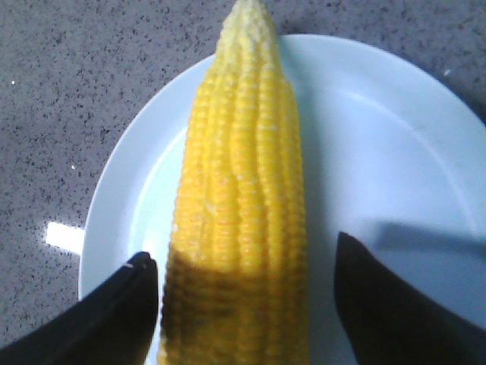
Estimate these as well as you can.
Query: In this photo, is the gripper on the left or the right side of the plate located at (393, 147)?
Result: Left.
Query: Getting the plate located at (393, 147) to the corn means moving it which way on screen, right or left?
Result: Left.
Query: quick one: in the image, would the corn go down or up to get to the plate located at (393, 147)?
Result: Up.
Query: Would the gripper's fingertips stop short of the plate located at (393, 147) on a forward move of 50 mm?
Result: No.
